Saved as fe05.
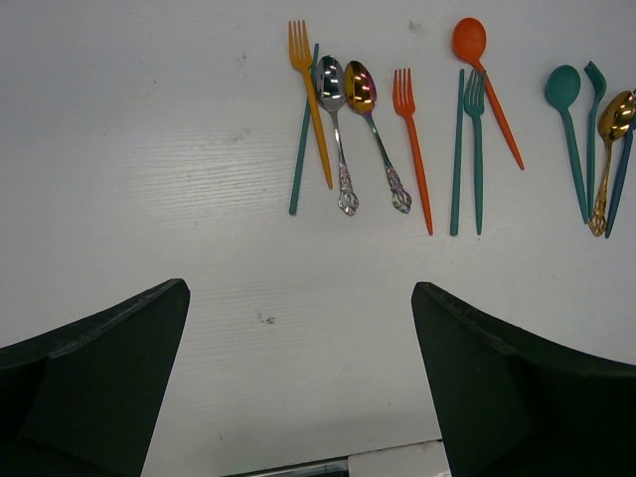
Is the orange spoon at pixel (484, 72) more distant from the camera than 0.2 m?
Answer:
Yes.
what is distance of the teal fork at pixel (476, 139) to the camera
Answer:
About 0.416 m.
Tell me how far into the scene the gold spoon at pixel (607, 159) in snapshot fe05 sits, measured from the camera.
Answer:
It's about 0.430 m away.
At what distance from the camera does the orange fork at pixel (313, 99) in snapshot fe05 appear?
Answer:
It's roughly 0.400 m from the lens.
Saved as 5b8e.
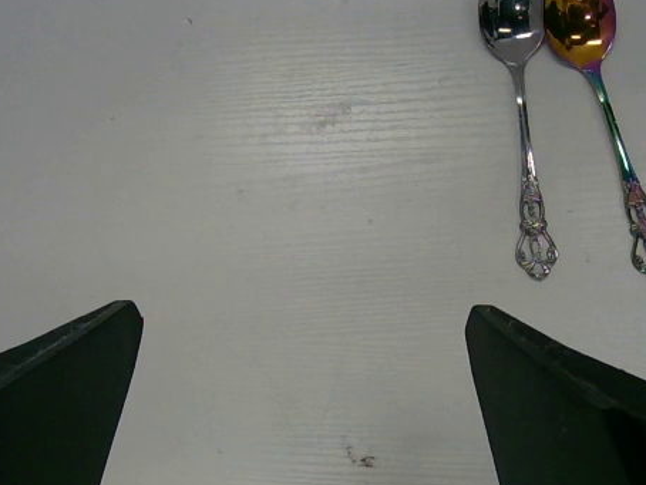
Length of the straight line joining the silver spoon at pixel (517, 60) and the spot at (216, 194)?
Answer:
The distance is about 0.175 m.
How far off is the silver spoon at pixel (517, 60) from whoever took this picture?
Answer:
I'd say 0.282 m.
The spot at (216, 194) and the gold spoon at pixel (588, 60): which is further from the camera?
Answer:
I'd go with the spot at (216, 194).
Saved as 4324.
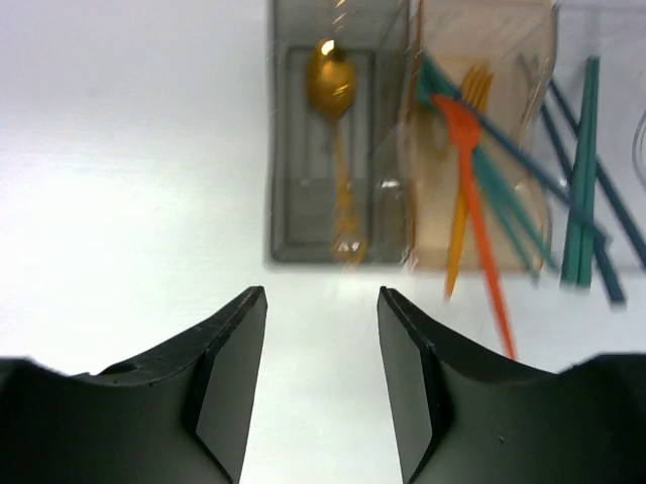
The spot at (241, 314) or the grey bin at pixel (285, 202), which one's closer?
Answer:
The spot at (241, 314) is closer.
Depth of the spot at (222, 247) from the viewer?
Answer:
It's roughly 0.278 m from the lens.
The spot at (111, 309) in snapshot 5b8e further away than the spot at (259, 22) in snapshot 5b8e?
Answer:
No.
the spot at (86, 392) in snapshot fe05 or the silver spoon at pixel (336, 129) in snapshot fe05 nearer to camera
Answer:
The spot at (86, 392) in snapshot fe05, it seems.
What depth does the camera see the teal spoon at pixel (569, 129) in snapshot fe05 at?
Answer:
Somewhere near 0.424 m.
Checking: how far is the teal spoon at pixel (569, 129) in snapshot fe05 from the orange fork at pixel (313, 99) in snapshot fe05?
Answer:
Around 0.285 m, point to point.
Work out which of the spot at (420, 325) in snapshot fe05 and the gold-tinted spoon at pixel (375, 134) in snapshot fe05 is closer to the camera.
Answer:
Going with the spot at (420, 325) in snapshot fe05.
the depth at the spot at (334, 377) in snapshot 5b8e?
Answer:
0.302 m.
